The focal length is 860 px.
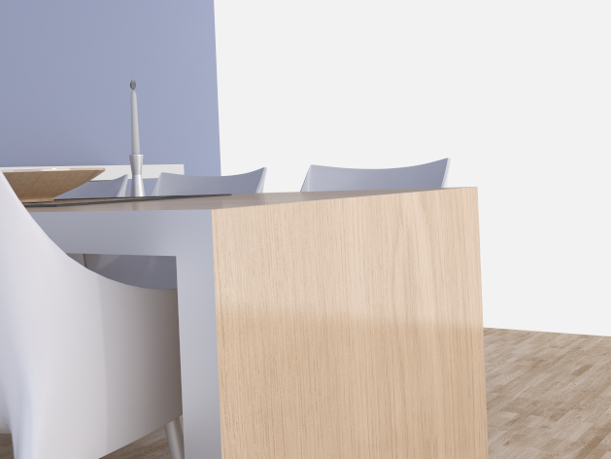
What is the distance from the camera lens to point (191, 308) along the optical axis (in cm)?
123

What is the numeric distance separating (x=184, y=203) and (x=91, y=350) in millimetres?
411

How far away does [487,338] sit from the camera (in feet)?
13.0

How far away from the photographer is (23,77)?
12.4ft

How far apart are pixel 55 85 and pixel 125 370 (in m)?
2.96

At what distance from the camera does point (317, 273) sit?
1439mm

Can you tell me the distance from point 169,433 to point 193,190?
1527 millimetres

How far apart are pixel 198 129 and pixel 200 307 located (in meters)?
3.72

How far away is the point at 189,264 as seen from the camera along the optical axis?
1227mm

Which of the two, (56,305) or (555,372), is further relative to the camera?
(555,372)

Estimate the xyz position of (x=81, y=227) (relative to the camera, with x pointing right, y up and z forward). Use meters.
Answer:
(-0.35, 0.00, 1.34)

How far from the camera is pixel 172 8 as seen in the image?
465 centimetres

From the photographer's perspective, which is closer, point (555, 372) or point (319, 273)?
point (319, 273)

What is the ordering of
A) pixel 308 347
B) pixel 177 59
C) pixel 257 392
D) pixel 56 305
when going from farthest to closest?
pixel 177 59, pixel 308 347, pixel 257 392, pixel 56 305

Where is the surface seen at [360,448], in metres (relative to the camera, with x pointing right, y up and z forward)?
(0.10, -0.39, 1.56)

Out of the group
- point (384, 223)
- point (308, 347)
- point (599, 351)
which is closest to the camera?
point (308, 347)

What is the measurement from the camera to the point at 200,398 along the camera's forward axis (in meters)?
1.23

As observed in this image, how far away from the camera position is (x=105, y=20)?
4.21m

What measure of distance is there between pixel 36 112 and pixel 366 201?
2.67 m

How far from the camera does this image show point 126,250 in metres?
1.29

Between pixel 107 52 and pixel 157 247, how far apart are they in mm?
3205

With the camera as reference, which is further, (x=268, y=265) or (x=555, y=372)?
(x=555, y=372)

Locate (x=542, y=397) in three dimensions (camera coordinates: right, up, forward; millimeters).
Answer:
(776, -549, 2949)
